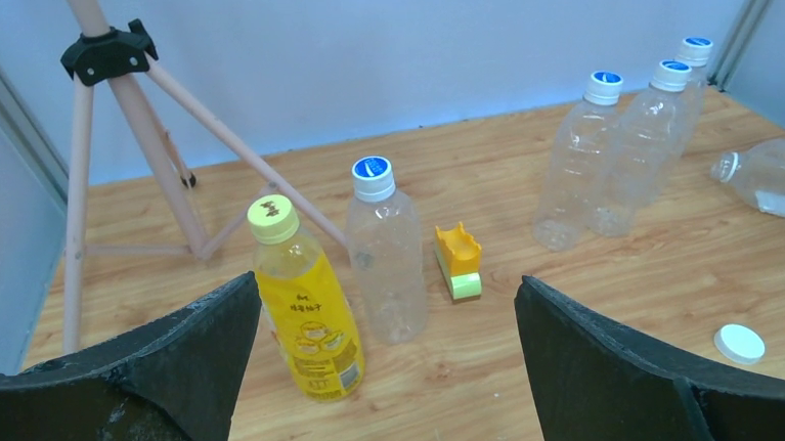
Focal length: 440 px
Question: If a level laser beam moves upward across the image from its bottom, which of the yellow bottle at (306, 311) or the yellow cap at (273, 219) does it cross first?
a) the yellow bottle
b) the yellow cap
Answer: a)

Question: If the yellow cap at (273, 219) were moved to the opposite side of the gripper, would it then be to the left of the gripper from the camera's view?
a) yes
b) no
Answer: b)

Question: After giving the photo a quarter turn to the left, is the gripper above or below the yellow cap at (273, 219)?
a) above
b) below
Answer: a)

